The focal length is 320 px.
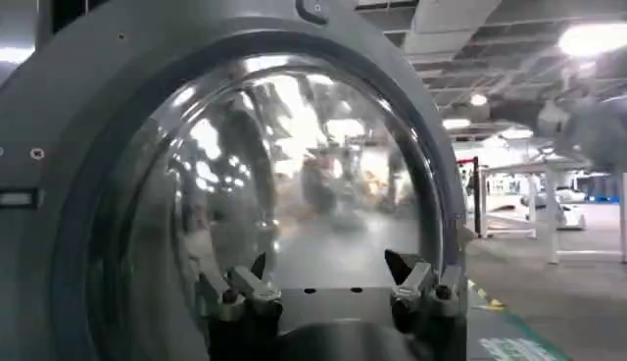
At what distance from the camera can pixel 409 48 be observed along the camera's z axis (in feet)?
20.86
